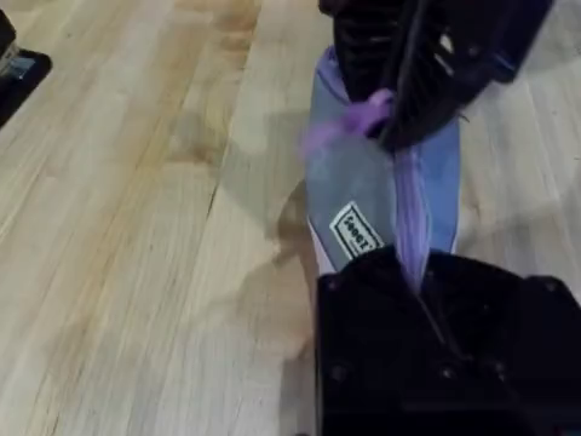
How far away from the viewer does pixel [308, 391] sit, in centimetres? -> About 27.0 centimetres.
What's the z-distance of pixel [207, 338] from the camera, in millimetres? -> About 285 millimetres.
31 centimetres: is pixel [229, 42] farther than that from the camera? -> Yes.
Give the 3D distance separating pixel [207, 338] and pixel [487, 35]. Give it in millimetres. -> About 229 millimetres.
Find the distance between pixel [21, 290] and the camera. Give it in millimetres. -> About 299 millimetres.
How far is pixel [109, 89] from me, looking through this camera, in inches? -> About 16.0 inches.
